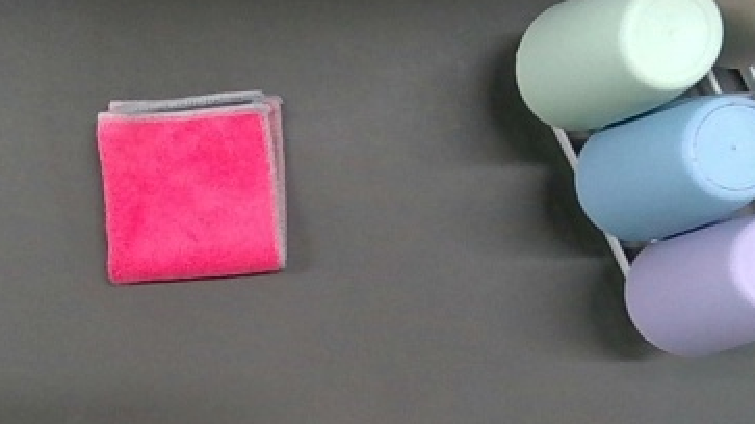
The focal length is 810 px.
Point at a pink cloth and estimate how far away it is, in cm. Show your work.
Position in the image: (192, 196)
Endpoints: (101, 193), (284, 181)
Size in the image = sqrt((284 - 101)^2 + (193 - 181)^2) = 183 px
Physical size: about 12.3 cm
Depth = focal length * physical size / size in the image = 810 * 12.3 / 183 = 54.4 cm
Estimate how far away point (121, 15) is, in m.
0.541
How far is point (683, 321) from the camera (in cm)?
44.8
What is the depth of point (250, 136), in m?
0.534
